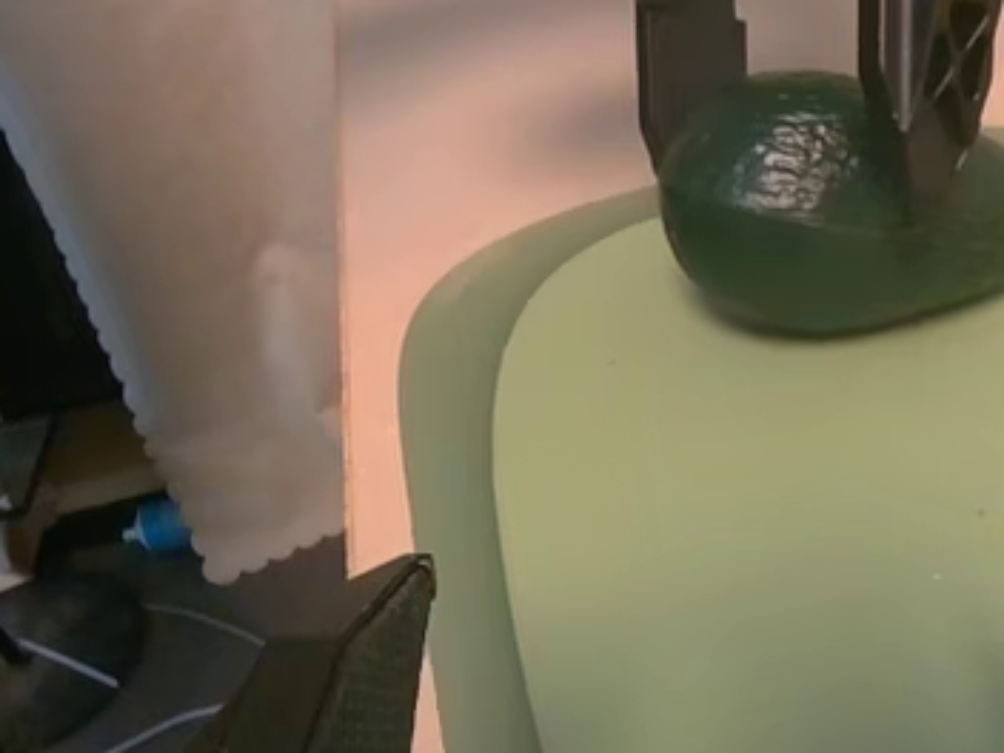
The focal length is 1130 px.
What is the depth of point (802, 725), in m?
0.198
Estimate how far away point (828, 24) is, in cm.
40.4
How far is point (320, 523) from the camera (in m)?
1.231
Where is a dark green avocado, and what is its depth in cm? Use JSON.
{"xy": [788, 229], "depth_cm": 24.6}
